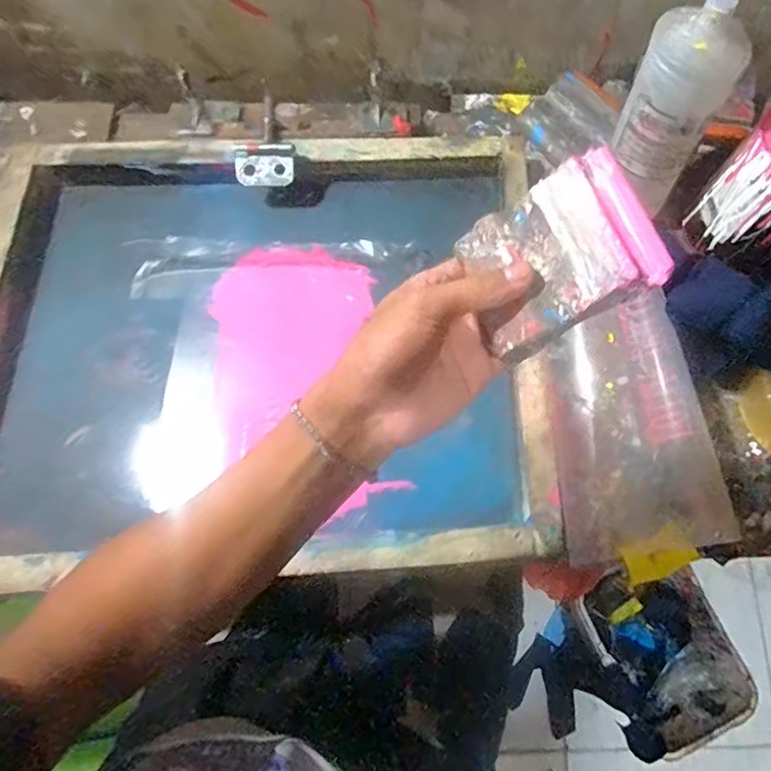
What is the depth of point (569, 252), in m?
0.29
